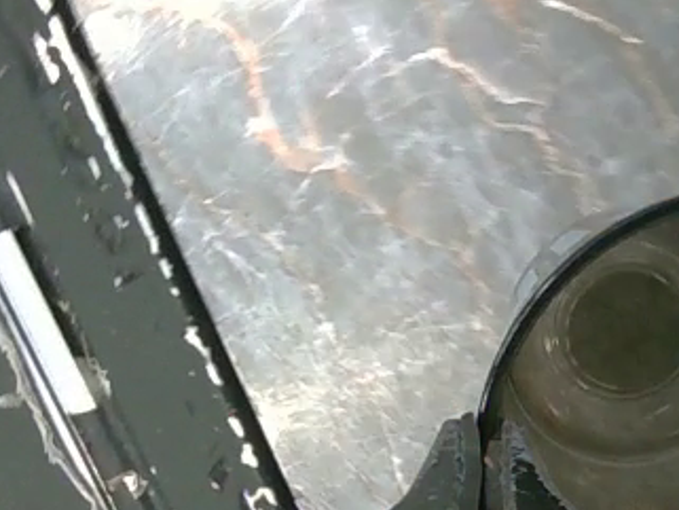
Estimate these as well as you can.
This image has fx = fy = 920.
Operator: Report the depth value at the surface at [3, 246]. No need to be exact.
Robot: ~35 cm.
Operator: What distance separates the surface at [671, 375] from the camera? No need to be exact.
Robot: ~18 cm.
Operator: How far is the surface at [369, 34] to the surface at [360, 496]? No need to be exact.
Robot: ~16 cm.
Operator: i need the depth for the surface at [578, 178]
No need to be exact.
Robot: ~30 cm.
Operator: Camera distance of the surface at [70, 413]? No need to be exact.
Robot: ~35 cm.
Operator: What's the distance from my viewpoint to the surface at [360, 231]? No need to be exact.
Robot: ~32 cm.
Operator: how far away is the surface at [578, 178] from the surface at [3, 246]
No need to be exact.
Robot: ~20 cm.
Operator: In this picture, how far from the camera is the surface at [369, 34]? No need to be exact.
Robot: ~31 cm.
